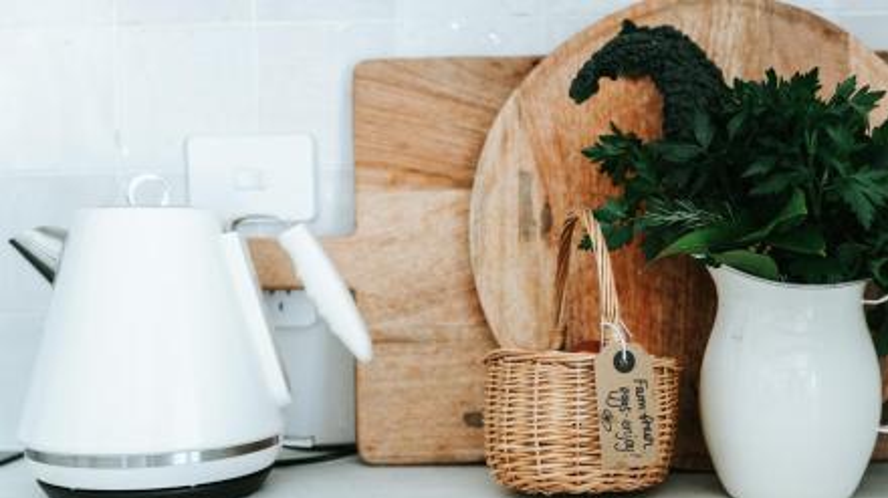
The real-world width of the wicker basket near (566, 402) is close to 14.7 centimetres.
Comparing the white wall socket plate near (253, 176) with the paper gift tag near (626, 408) by longest dimension, the larger is the white wall socket plate.
Lengthwise, the wicker basket near (566, 402) comes in at around 21.7 centimetres.
Measured across, the paper gift tag near (626, 408) comes to 4.3 centimetres.
